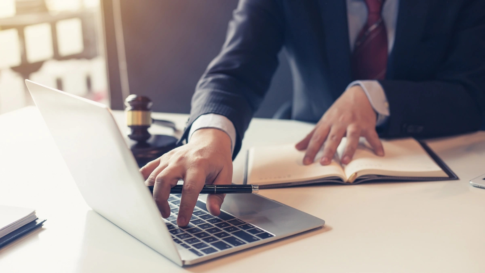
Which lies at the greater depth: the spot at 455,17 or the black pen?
spot at 455,17
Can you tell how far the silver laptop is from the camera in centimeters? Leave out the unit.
61.9
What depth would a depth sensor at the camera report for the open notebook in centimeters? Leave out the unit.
88.5
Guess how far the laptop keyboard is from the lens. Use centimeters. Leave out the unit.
69.7
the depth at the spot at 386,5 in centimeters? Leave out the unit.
126.6
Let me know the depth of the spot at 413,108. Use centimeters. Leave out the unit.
111.5
